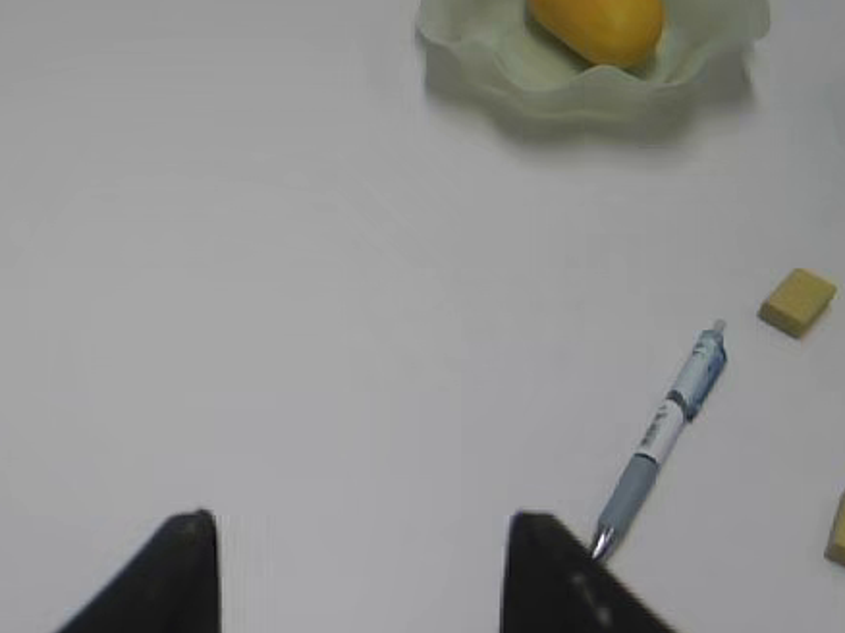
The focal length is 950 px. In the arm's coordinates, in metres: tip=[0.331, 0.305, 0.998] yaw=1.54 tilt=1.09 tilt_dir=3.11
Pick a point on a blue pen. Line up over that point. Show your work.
Blue pen: at (658, 442)
Where the gripper would land: below the picture
Gap right in the picture ~ 0.135 m
Gap up in the picture ~ 0.177 m
Picture right, in the arm's axes = (cos(yaw), sin(yaw)) = (cos(1.54), sin(1.54)) = (0.031, 1.000)
Picture up, in the arm's axes = (-sin(yaw), cos(yaw)) = (-1.000, 0.031)
Move = gap right * picture right + gap up * picture up = 0.135 * (0.031, 1.000) + 0.177 * (-1.000, 0.031) = (-0.173, 0.140) m
Target = tip + move = (0.331, 0.305) + (-0.173, 0.140) = (0.158, 0.445) m
Distance to move = sqrt((-0.173)**2 + 0.140**2) = 0.223 m
Lined up already (within 0.02 m)? 0.223 >= 0.02, so no
